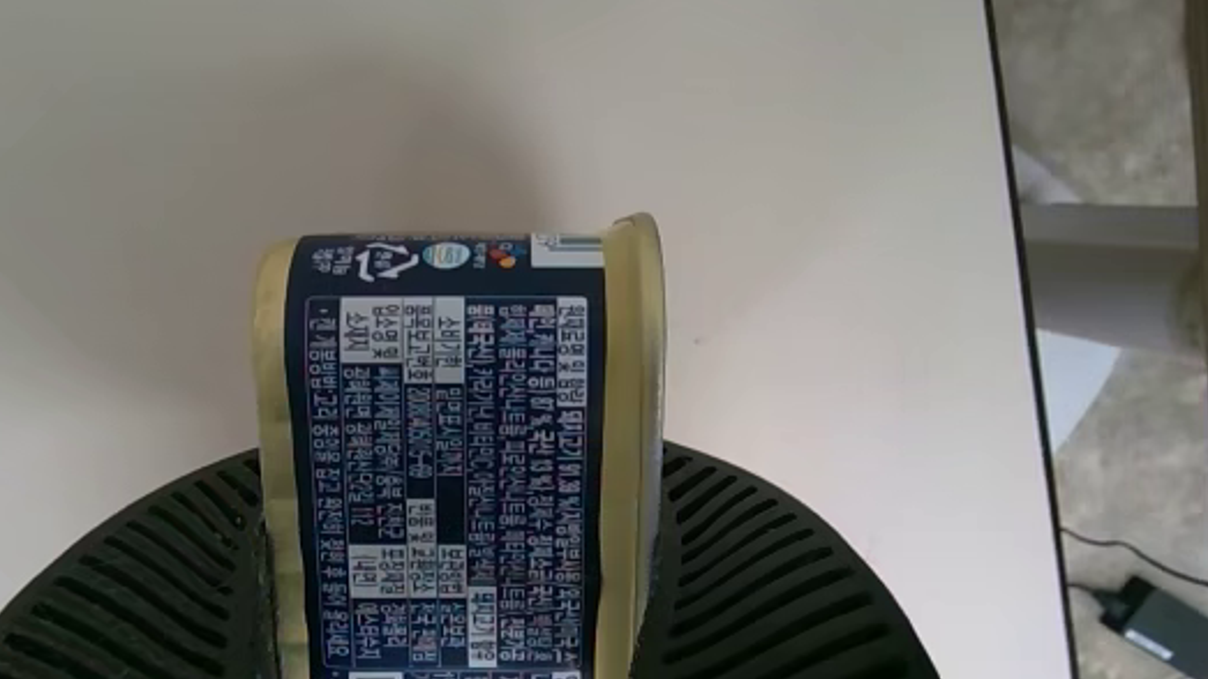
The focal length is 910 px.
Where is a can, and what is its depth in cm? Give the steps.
Location: (458, 384)
Edges: (271, 539), (654, 539)
Apparent span = 654 - 271 = 383 px
True span ~ 4.5 cm
Depth = focal length * true span / apparent span = 910 * 4.5 / 383 = 10.7 cm
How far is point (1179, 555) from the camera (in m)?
1.12
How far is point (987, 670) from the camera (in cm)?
22.0
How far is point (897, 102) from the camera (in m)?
0.18
